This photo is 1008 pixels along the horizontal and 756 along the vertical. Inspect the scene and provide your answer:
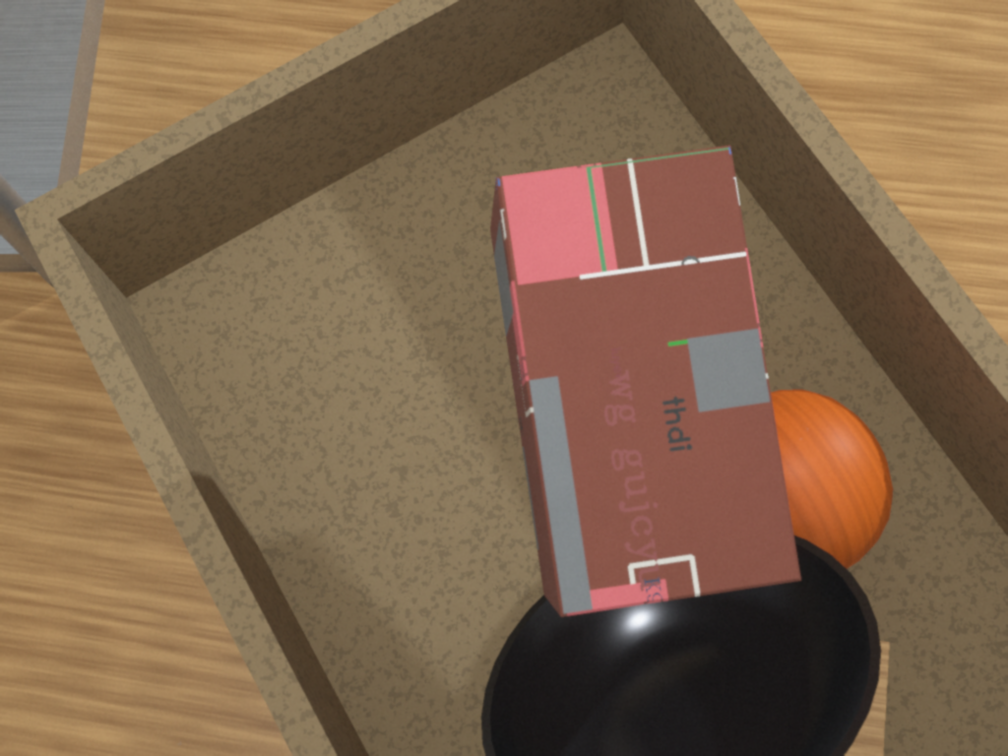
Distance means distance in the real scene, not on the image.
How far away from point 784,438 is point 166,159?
0.237 meters

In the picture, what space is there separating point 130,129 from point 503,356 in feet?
0.636

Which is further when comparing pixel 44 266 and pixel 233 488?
pixel 233 488

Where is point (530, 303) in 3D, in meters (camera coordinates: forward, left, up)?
(0.366, -0.007, 0.020)

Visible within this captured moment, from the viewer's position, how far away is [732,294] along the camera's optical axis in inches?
14.50

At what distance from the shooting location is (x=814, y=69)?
21.85 inches

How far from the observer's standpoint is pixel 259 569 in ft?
1.541

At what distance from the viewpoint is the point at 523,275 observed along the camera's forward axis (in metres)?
0.367

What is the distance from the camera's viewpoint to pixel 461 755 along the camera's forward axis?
1.545 feet

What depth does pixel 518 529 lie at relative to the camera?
1.629 ft

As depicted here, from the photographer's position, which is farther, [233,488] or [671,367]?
[233,488]

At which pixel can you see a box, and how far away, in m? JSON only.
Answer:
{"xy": [641, 382], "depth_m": 0.365}

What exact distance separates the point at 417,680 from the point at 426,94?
0.228m

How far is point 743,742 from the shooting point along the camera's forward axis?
0.402 meters

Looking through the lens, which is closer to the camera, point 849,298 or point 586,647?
point 586,647

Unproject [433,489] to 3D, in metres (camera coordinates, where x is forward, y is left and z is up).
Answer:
(0.504, 0.027, -0.042)

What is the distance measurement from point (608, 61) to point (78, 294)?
9.40 inches

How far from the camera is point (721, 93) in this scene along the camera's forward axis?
507 millimetres
